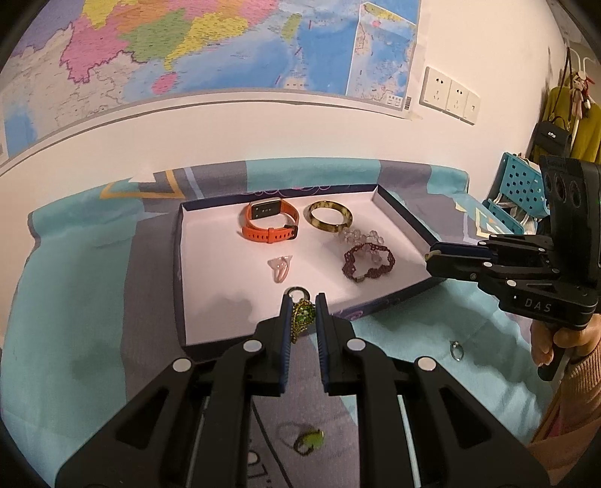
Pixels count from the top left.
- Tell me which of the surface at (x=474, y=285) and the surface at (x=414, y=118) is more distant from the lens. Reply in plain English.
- The surface at (x=414, y=118) is the farther one.
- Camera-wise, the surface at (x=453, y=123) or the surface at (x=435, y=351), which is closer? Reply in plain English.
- That's the surface at (x=435, y=351).
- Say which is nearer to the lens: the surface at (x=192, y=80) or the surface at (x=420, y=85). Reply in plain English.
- The surface at (x=192, y=80), by the look of it.
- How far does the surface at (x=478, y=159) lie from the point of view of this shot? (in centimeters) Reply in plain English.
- Estimated at 54.9 cm.
